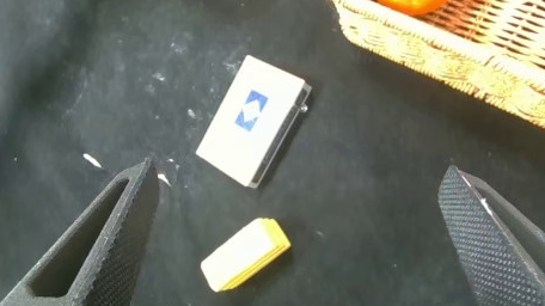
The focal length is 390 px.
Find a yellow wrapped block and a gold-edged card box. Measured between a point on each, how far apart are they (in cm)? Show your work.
Yellow wrapped block: pixel (245, 255), depth ≈ 30.0 cm
Gold-edged card box: pixel (253, 121), depth ≈ 32.8 cm
Gap in the image plane ≈ 10.9 cm
Depth gap = 32.8 - 30.0 = 2.8 cm
Total distance = sqrt(gap in the image plane^2 + depth gap^2) = sqrt(10.9^2 + 2.8^2) = 11.3 cm
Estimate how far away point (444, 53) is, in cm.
23.4
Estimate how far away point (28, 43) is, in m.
0.501
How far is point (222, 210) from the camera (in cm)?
34.9
